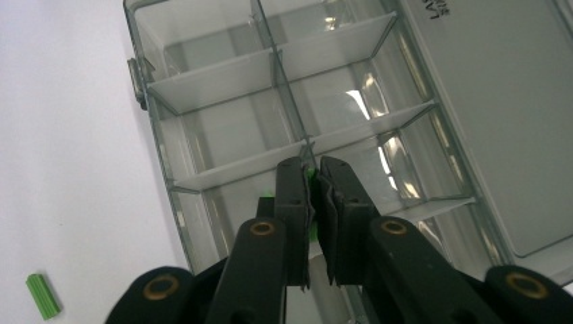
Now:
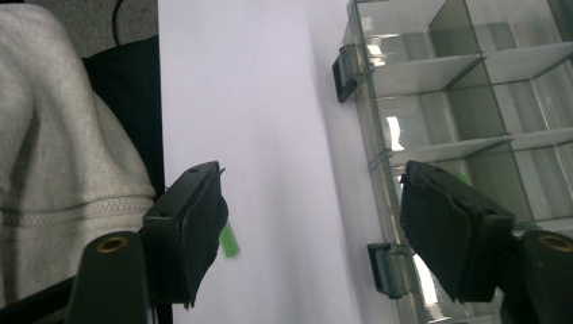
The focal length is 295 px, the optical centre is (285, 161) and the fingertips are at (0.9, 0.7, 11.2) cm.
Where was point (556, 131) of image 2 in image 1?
[360, 124]
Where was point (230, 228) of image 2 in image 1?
[46, 281]
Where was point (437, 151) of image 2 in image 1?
[241, 167]
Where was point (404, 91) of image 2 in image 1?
[221, 97]
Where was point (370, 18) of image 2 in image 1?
[164, 21]
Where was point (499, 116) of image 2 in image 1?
[297, 118]
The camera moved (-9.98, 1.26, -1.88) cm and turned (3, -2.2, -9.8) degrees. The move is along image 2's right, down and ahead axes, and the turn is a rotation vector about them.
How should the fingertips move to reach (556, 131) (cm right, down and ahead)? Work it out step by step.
In image 1: (360, 124)
Lens distortion: small
With the camera's turn undone = (360, 124) rotated by (-3, 2.2, 9.8) degrees = (376, 154)
Parallax in x = 376 - 556 = -180 px
Pixels from centre = 376 - 285 = 91 px
Depth = (focal length * move right - pixels from centre * move ahead) / parallax = (295 * (-9.98) - 91 * (-1.88)) / (-180) = (-2944.1 - (-171.08)) / (-180) = -2773.02 / (-180) = 15.4 cm
Right of the camera: about 14.3 cm
Down from the camera: about -1.6 cm
From the fingertips = (right, down, depth) - fingertips = (14.3, -1.6, 15.4) - (0.9, 0.7, 11.2) = (13.4, -2.3, 4.2) cm
Would the fingertips close on that exact spot? no
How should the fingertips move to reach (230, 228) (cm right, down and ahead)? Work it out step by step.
In image 1: (46, 281)
Lens distortion: small
With the camera's turn undone = (46, 281) rotated by (-3, 2.2, 9.8) degrees = (42, 254)
Parallax in x = 42 - 230 = -188 px
Pixels from centre = 42 - 285 = -243 px
Depth = (focal length * move right - pixels from centre * move ahead) / parallax = (295 * (-9.98) - (-243) * (-1.88)) / (-188) = (-2944.1 - 456.84) / (-188) = -3400.94 / (-188) = 18.1 cm
Right of the camera = (x - centre x) * depth / focal length = (230 - 285) * 18.1 / 295 = -3.4 cm
Down from the camera = (y - centre y) * depth / focal length = (228 - 161) * 18.1 / 295 = 4.1 cm
From the fingertips = (right, down, depth) - fingertips = (-3.4, 4.1, 18.1) - (0.9, 0.7, 11.2) = (-4.3, 3.4, 6.9) cm
Would the fingertips close on that exact spot? no
